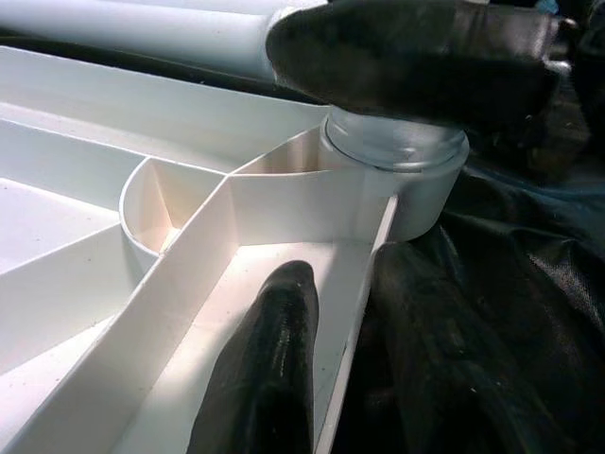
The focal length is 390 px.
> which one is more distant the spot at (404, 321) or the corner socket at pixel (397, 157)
The corner socket at pixel (397, 157) is deeper.
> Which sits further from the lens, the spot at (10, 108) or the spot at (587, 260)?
Farther: the spot at (10, 108)
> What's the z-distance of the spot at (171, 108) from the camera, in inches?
Close to 7.3 in.
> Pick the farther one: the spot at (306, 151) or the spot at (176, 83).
The spot at (176, 83) is deeper.
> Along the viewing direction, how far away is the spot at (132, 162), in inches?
Its depth is about 5.8 in.
